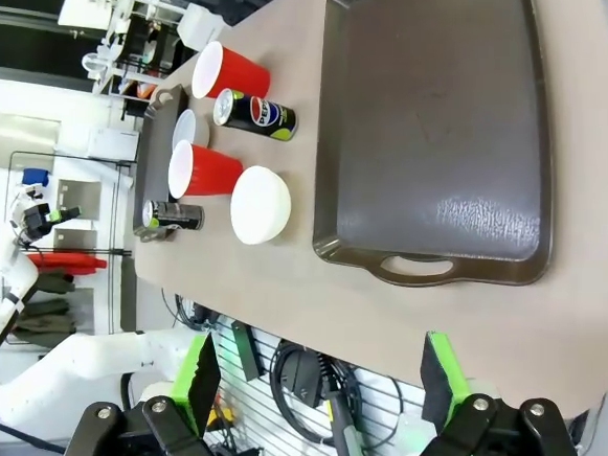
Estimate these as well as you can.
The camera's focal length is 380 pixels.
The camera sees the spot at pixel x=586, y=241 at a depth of 25.7 cm.
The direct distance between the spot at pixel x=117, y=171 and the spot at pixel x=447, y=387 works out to 389.9 cm.
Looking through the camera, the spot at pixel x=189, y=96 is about 85.2 cm away.
